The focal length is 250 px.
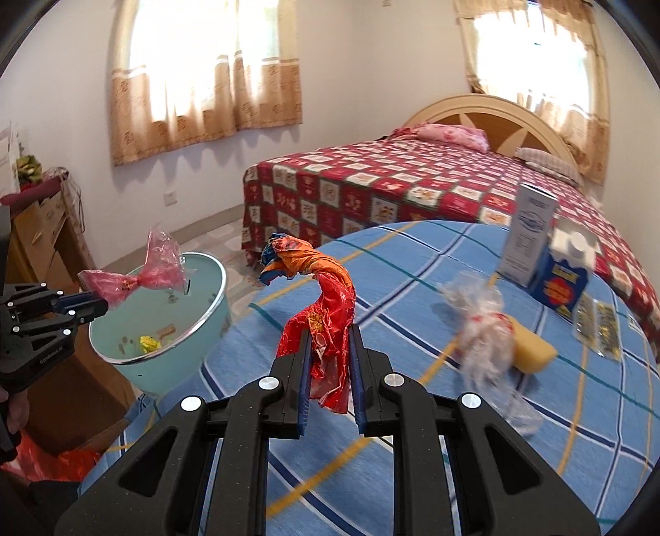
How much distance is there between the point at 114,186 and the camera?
110.3 centimetres

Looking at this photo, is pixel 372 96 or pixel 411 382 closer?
pixel 411 382

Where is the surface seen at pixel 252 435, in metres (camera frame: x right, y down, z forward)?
(-0.019, 0.042, 0.053)

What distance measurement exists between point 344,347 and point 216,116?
1.836 m

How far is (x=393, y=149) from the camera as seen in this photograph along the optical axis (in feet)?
4.206

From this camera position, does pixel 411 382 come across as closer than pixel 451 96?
Yes

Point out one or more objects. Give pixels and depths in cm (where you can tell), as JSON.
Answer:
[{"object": "clear crinkled wrapper", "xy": [482, 330]}, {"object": "white carton", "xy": [528, 235], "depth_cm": 24.4}, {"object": "blue carton", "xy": [564, 276]}, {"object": "red checked cover", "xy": [412, 193], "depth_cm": 59.9}, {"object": "bin", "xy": [215, 305], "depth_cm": 25.8}, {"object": "blue checked tablecloth", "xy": [371, 474], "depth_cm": 11.9}]

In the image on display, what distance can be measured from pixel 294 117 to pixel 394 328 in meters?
2.139

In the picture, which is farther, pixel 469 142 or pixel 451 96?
pixel 451 96

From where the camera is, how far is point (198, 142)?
1381 millimetres

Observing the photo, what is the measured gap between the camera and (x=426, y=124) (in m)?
1.890

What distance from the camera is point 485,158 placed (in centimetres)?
132.5

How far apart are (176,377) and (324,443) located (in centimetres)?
17.7

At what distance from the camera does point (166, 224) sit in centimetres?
150.9

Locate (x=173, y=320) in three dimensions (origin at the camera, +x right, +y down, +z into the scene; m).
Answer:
(-0.279, 0.091, 0.397)

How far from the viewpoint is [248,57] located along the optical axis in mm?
1312

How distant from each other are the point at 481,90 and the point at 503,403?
260.8 cm

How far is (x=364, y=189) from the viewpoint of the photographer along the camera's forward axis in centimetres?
67.6
